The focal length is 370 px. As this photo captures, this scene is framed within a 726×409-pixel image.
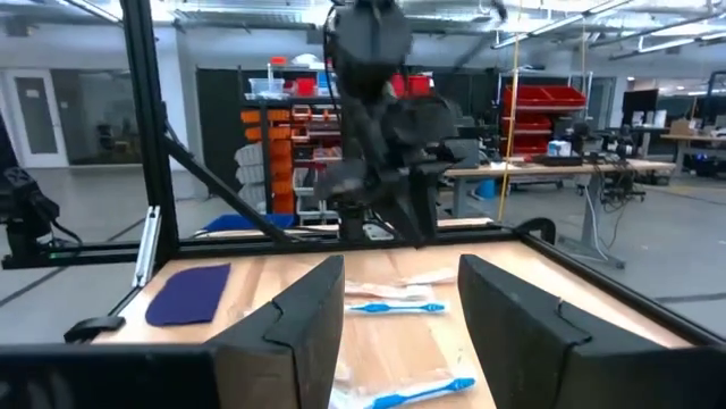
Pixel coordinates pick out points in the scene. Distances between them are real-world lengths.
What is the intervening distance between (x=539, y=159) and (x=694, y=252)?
5.277ft

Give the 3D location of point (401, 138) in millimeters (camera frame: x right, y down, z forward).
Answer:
(34, -64, 346)

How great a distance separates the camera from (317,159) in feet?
7.645

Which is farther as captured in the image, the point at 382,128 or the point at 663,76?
the point at 663,76

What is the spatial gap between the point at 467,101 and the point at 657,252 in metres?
2.896

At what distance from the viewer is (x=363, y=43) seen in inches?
12.11

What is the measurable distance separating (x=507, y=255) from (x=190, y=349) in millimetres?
746

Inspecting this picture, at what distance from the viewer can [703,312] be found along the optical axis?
6.827 ft

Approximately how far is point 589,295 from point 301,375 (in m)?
0.611

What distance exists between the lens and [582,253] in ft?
9.713

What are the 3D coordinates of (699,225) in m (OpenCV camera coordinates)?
(3.313, 0.192, 3.588)

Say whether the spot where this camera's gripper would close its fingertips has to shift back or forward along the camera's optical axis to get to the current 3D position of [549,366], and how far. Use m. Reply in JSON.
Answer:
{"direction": "back", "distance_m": 0.047}

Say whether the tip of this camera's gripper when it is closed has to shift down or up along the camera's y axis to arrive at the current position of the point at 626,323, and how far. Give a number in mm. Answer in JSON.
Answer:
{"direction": "down", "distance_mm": 135}

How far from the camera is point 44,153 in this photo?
189.51 inches

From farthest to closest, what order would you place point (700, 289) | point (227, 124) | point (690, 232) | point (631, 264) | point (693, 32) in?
point (693, 32), point (227, 124), point (690, 232), point (631, 264), point (700, 289)

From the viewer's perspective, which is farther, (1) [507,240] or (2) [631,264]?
(2) [631,264]

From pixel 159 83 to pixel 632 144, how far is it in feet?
10.073

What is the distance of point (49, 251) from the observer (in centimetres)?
68.1

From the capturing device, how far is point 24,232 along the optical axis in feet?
2.140

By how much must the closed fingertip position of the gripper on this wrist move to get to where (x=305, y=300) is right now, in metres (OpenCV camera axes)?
(-0.022, 0.001, -0.035)

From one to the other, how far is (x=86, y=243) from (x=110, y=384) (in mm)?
855

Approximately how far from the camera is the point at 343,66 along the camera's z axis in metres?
0.330

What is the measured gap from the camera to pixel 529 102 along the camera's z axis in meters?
4.850

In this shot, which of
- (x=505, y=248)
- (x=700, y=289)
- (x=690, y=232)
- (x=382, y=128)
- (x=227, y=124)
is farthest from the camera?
(x=227, y=124)

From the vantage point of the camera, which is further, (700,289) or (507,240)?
(700,289)

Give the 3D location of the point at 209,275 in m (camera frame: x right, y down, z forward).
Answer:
(-0.268, 0.120, 0.630)

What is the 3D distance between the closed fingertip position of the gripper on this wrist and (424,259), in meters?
0.606
